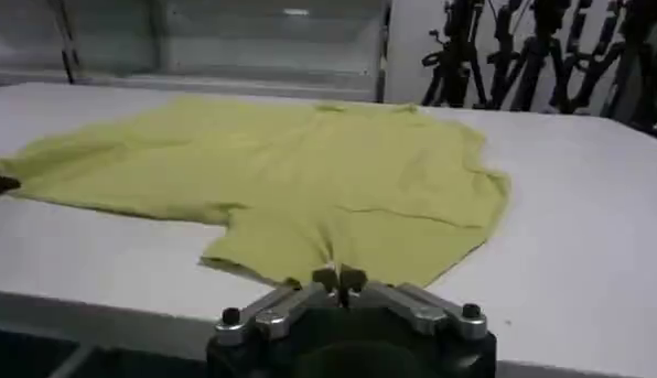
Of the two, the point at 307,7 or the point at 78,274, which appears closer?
the point at 78,274

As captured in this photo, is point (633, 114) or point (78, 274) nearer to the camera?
point (78, 274)

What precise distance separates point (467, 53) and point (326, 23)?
59.2 centimetres

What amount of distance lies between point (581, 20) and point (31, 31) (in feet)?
7.085

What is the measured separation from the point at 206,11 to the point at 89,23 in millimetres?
442

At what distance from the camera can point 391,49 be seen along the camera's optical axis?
1.539 metres

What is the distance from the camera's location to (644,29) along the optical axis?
1096 mm

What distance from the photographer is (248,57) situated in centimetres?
152.2

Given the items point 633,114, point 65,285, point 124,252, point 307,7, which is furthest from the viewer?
point 307,7

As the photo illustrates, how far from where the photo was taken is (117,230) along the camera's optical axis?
0.271m

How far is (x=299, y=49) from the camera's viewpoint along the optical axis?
4.847 feet

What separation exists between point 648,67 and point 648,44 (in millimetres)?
68

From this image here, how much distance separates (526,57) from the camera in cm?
118.4

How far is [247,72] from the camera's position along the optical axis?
3.804 ft

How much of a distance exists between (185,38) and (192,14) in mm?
96

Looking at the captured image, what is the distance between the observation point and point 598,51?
124.4 cm

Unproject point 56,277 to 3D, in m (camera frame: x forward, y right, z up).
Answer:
(0.225, -0.170, -0.055)

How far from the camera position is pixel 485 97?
3.948 ft

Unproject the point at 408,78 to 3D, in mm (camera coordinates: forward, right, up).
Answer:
(1586, 345, 474)

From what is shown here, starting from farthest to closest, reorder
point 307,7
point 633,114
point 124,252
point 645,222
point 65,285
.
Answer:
point 307,7 → point 633,114 → point 645,222 → point 124,252 → point 65,285

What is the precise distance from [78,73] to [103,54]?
0.120 m

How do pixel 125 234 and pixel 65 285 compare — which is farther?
pixel 125 234

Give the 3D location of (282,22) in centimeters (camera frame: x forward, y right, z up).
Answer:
(144.8, -17.9, 65.1)
